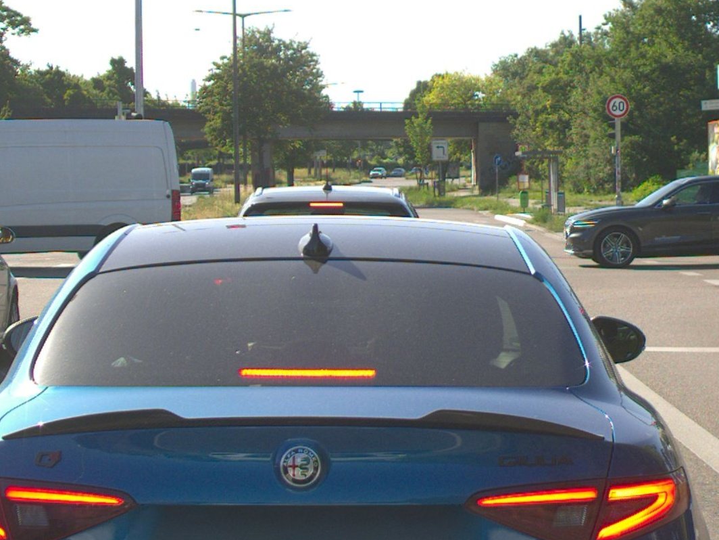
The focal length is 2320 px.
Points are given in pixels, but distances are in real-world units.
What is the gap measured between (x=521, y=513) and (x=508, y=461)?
11 centimetres

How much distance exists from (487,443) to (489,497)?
0.37 ft

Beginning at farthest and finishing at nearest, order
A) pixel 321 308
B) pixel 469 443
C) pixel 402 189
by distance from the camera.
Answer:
pixel 402 189
pixel 321 308
pixel 469 443

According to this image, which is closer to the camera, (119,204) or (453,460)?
(453,460)

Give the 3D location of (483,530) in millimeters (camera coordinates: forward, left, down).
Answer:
(4455, -238, 498)

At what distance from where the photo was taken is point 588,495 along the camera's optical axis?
15.3ft

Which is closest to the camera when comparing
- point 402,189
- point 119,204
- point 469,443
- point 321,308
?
point 469,443

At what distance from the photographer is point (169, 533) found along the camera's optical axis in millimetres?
4605

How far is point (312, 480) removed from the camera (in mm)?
4571

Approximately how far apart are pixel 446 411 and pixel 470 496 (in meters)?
0.32

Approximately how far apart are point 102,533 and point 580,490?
0.96 metres

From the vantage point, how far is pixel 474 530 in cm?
463

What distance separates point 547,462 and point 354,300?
645mm

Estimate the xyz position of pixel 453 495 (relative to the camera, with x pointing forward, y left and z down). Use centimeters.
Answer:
(457, -18, 44)

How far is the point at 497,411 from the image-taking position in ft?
16.1

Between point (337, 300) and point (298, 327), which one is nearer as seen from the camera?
point (298, 327)

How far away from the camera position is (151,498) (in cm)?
461

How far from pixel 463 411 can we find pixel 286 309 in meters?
0.45

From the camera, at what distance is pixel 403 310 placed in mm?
5257

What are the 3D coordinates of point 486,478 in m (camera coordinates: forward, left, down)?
(4.60, -0.25, 0.41)

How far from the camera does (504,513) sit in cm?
458

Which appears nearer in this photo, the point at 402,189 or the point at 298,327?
the point at 298,327

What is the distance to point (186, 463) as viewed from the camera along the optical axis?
459 centimetres
